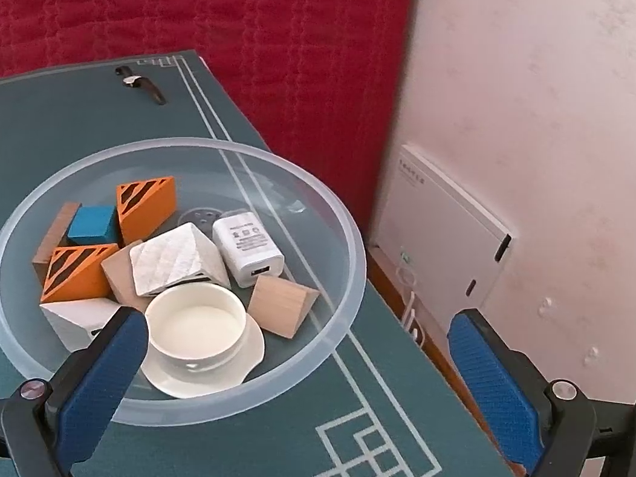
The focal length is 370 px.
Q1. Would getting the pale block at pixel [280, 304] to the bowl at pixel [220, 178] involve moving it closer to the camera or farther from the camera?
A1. farther

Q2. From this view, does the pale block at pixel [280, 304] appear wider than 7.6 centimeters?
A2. No

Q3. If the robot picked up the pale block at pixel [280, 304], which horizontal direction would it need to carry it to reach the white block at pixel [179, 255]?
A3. left

